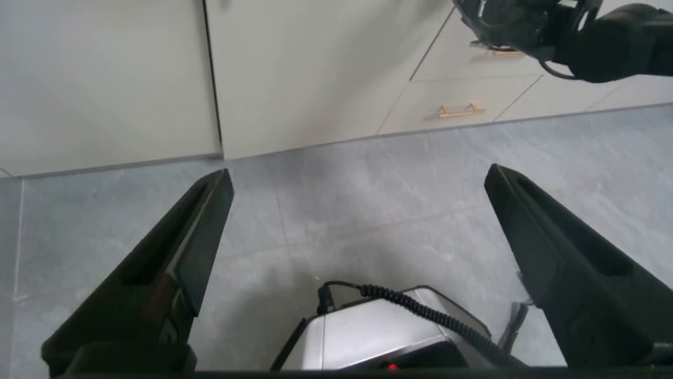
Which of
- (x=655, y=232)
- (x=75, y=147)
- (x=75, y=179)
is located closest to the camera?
(x=75, y=147)

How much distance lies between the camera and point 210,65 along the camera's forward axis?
22.41 inches

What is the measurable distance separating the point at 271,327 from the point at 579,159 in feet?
3.97

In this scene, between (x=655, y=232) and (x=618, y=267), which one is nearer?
(x=618, y=267)

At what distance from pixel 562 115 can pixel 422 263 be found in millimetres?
889

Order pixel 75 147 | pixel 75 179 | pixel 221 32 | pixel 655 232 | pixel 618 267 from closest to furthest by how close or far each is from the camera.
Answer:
pixel 618 267 < pixel 221 32 < pixel 75 147 < pixel 75 179 < pixel 655 232

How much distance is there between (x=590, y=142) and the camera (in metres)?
1.28

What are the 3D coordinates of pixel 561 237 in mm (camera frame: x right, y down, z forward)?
(58, 12, 88)

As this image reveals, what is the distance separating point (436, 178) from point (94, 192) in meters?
0.92

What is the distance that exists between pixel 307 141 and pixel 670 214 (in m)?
1.34

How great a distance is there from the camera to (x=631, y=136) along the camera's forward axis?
1357mm

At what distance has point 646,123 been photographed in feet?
4.66

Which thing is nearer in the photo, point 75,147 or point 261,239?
point 75,147

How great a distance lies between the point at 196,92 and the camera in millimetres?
613

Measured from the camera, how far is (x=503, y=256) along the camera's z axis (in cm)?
98.2

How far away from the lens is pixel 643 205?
47.36 inches

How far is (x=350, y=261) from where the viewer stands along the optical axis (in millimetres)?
871

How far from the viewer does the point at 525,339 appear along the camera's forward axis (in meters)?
0.89

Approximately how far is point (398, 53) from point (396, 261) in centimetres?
51.4

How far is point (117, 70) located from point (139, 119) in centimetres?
13.0

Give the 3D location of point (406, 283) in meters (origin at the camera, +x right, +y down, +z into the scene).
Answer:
(0.177, 0.237, 0.890)

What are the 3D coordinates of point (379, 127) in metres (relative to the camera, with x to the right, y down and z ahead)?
(0.109, -0.178, 0.927)

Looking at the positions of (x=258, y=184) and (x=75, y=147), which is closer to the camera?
(x=75, y=147)
